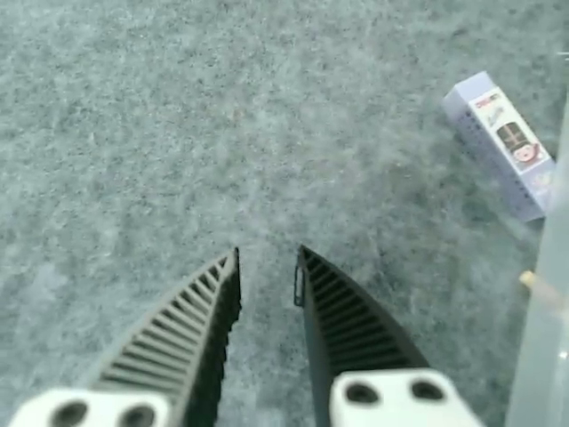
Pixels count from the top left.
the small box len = 6.1 centimetres
